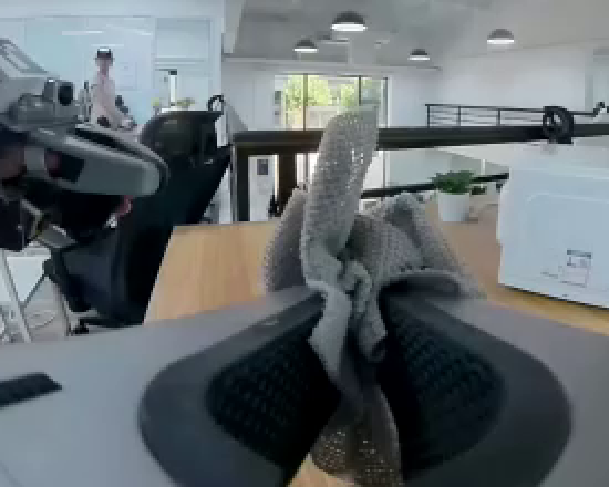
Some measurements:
| farther-by pixel (382, 65) vs pixel (404, 253) | 19 feet |
| pixel (386, 58) or pixel (120, 87) farther away | pixel (386, 58) |
| depth reading for pixel (111, 18) | 14 feet |
| Euclidean pixel (357, 417)–pixel (111, 18) | 20 feet |
| dist pixel (386, 58) to pixel (404, 253) | 23 feet |
